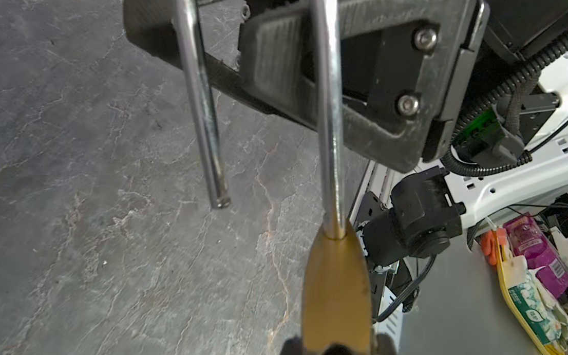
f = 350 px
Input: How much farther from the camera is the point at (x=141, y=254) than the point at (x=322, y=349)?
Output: 233 mm
